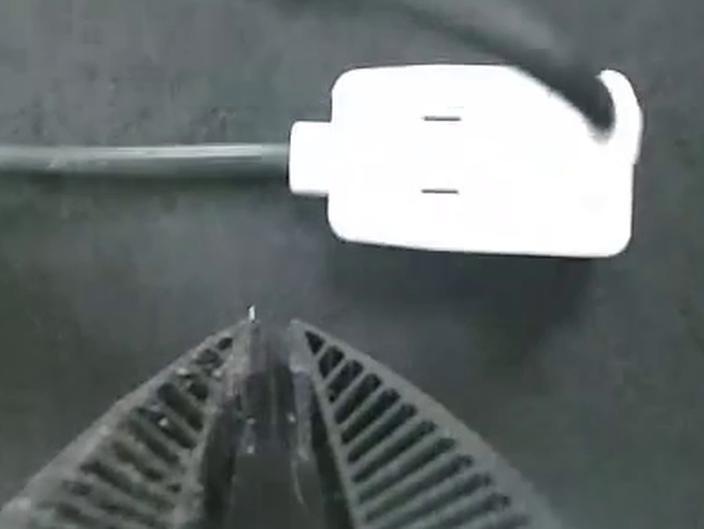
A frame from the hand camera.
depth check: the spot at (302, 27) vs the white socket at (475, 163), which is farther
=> That's the spot at (302, 27).
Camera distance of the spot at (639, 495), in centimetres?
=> The depth is 14.9 centimetres.
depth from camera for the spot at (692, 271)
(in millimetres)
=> 148 millimetres.
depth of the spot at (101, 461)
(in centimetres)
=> Somewhere near 9.7 centimetres.
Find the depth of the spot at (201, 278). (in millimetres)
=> That's 151 millimetres.
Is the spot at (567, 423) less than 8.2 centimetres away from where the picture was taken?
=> no
